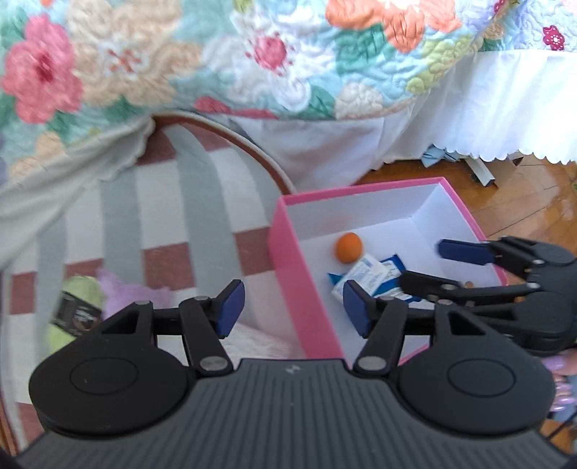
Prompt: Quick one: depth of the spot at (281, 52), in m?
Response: 0.256 m

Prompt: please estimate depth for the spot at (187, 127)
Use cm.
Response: 34.1 cm

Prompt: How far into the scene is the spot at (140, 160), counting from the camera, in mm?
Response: 367 mm

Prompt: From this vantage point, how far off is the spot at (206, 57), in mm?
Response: 220 mm

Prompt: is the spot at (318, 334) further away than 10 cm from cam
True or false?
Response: True

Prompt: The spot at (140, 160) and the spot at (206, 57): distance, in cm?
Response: 22.1 cm

